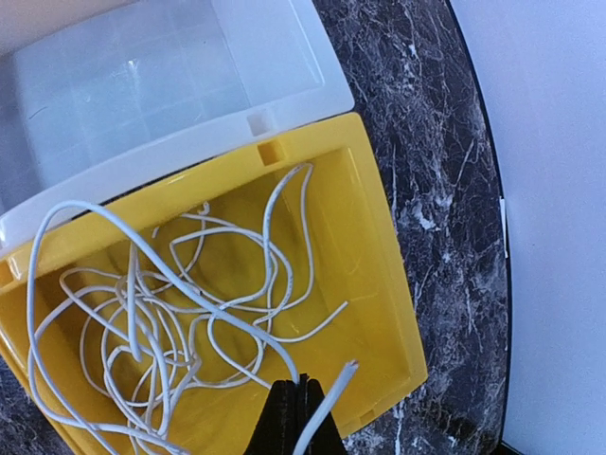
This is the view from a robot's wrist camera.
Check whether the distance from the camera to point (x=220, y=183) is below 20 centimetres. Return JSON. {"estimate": true}
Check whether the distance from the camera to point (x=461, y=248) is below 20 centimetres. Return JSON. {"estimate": false}
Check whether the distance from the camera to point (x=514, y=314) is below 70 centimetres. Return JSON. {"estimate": true}
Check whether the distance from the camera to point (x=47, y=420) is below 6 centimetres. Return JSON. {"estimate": false}
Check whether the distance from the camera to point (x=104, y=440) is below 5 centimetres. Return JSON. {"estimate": false}
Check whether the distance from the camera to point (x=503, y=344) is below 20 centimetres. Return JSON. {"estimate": false}
